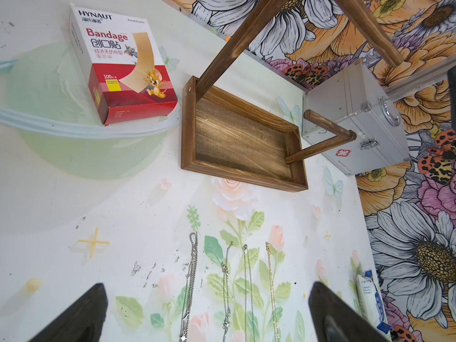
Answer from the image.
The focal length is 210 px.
you're the gripper. is the wooden stand at (240, 144) less than 900mm from your fingertips? True or false?
True.
Could you tell me how far to the left or right the bandage box at (121, 63) is from the fingers in millimeters? Leave out the unit. Positive means right.
-119
How much up or down, in end-effector terms, separates the jaws' aim from the bandage box at (121, 63) in millimeters? Leave out the unit. Use signs: + is down.
-91
Ignoring left-right and up-down, how far ahead of the fingers along the gripper's pointing direction is the bandage box at (121, 63) in millimeters? Leave out the unit.
251
